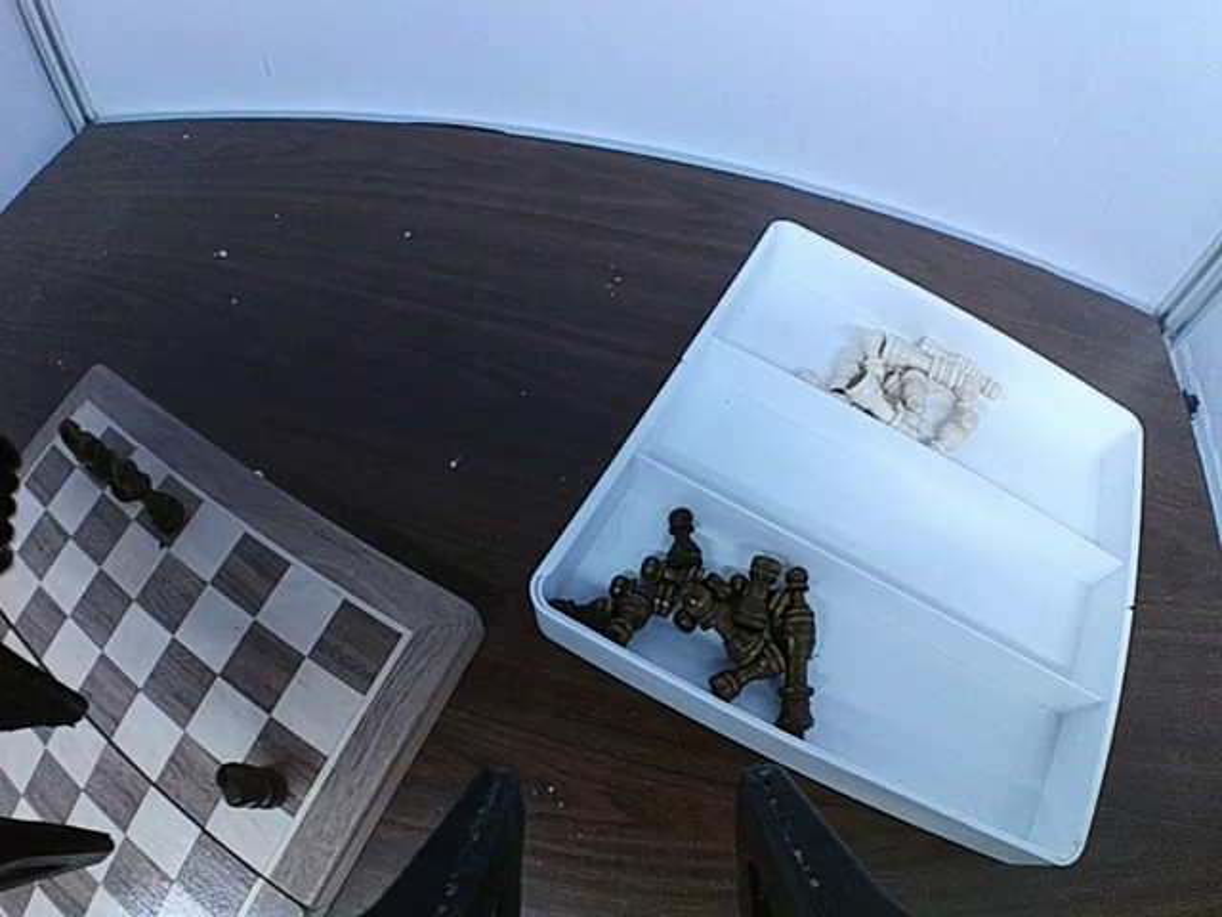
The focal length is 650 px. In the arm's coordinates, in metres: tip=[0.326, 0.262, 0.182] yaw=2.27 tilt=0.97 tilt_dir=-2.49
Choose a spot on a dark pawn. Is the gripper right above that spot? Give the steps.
Dark pawn: pixel (249, 788)
Spot straight below the gripper: (606, 809)
Error right in the picture ≈ -0.127 m
Error up in the picture ≈ -0.005 m (as if seen from straight overhead; perspective puts the point's pixel above the landing spot)
Picture right, in the arm's axes = (cos(yaw), sin(yaw)) = (cos(2.27), sin(2.27)) = (-0.644, 0.765)
Picture up, in the arm's axes = (-sin(yaw), cos(yaw)) = (-0.765, -0.644)
Move = error right * picture right + error up * picture up = -0.127 * (-0.644, 0.765) + (-0.005) * (-0.765, -0.644) = (0.086, -0.094) m
New position = tip + move = (0.326, 0.262) + (0.086, -0.094) = (0.412, 0.168) m
Length of the move = sqrt(0.086^2 + (-0.094)^2) = 0.127 m
Lined up (within 0.02 m)? 0.127 >= 0.02, so no
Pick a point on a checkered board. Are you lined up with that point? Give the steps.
Checkered board: pixel (214, 650)
Spot straight below the gripper: (606, 809)
Error right in the picture ≈ -0.168 m
Error up in the picture ≈ 0.049 m
Picture right, in the arm's axes = (cos(yaw), sin(yaw)) = (cos(2.27), sin(2.27)) = (-0.644, 0.765)
Picture up, in the arm's axes = (-sin(yaw), cos(yaw)) = (-0.765, -0.644)
Move = error right * picture right + error up * picture up = -0.168 * (-0.644, 0.765) + 0.049 * (-0.765, -0.644) = (0.071, -0.160) m
New position = tip + move = (0.326, 0.262) + (0.071, -0.160) = (0.397, 0.102) m
Length of the move = sqrt(0.071^2 + (-0.160)^2) = 0.175 m
Lined up (within 0.02 m)? 0.175 >= 0.02, so no
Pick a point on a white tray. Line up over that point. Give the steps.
White tray: pixel (974, 572)
Spot straight below the gripper: (606, 809)
Error right in the picture ≈ 0.191 m
Error up in the picture ≈ 0.101 m
Picture right, in the arm's axes = (cos(yaw), sin(yaw)) = (cos(2.27), sin(2.27)) = (-0.644, 0.765)
Picture up, in the arm's axes = (-sin(yaw), cos(yaw)) = (-0.765, -0.644)
Move = error right * picture right + error up * picture up = 0.191 * (-0.644, 0.765) + 0.101 * (-0.765, -0.644) = (-0.200, 0.081) m
New position = tip + move = (0.326, 0.262) + (-0.200, 0.081) = (0.126, 0.343) m
Length of the move = sqrt((-0.200)^2 + 0.081^2) = 0.216 m
Lined up before the move (within 0.02 m)? 0.216 >= 0.02, so no
